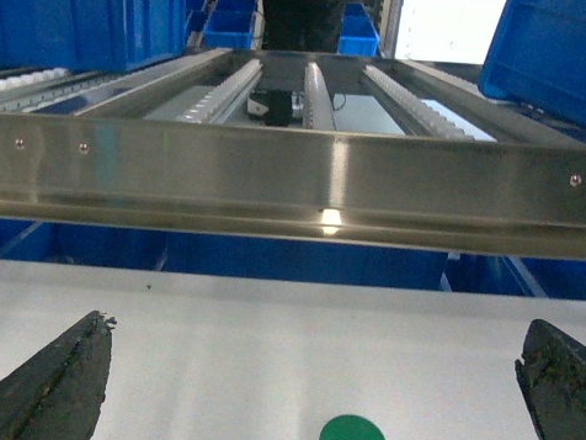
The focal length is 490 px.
In this image, the depth of the spot at x=11, y=439 is roughly 7 centimeters.
A string stretched from the spot at x=312, y=422 to the spot at x=53, y=414 would measure 32 centimeters.
Of the spot at x=102, y=339 and the spot at x=145, y=404, the camera is closer to the spot at x=102, y=339.
The distance separating the spot at x=102, y=339 and the spot at x=48, y=57 is roughly 96 centimeters.
Seen from the camera, the spot at x=53, y=414 lies at a depth of 8 centimeters.
The range from the camera to the spot at x=48, y=57 is 89 centimeters.
The z-distance from the camera to the spot at x=163, y=393 is 38 centimeters.
